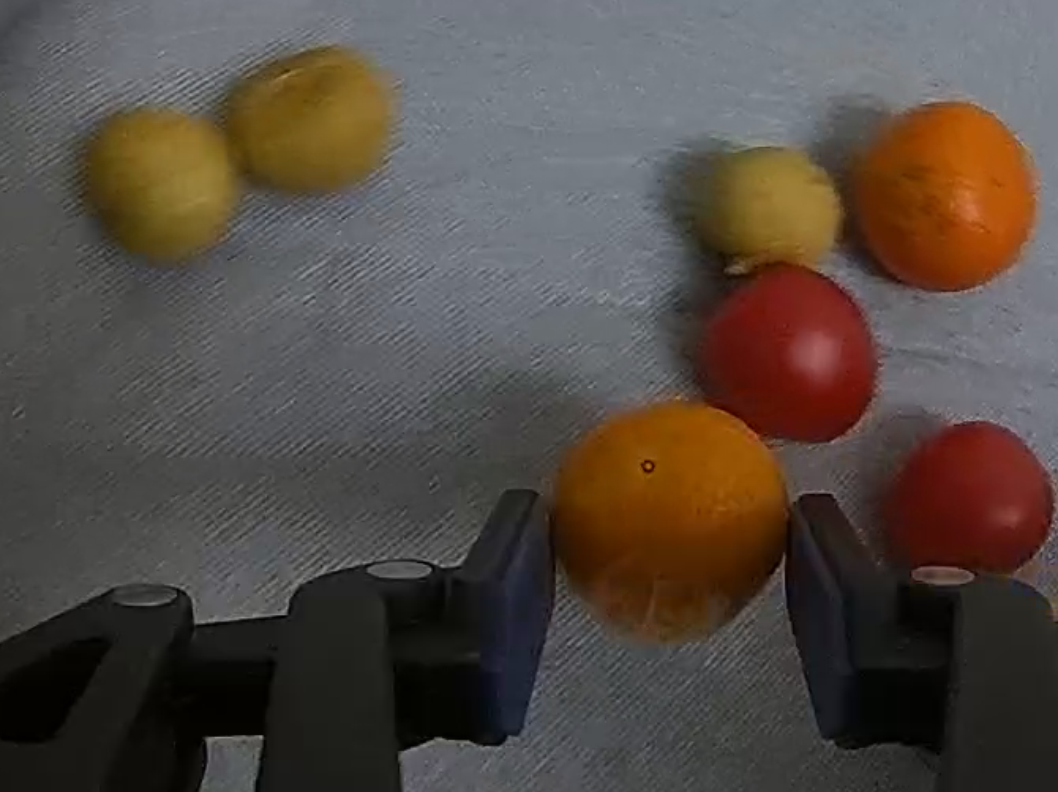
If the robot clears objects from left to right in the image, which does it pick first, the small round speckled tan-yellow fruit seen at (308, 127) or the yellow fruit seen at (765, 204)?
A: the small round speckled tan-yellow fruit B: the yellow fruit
A
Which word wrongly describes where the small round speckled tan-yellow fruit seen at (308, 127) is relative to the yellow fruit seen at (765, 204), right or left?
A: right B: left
A
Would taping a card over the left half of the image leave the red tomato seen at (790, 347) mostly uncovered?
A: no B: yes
B
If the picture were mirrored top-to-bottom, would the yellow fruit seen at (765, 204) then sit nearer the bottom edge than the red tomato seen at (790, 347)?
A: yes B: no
A
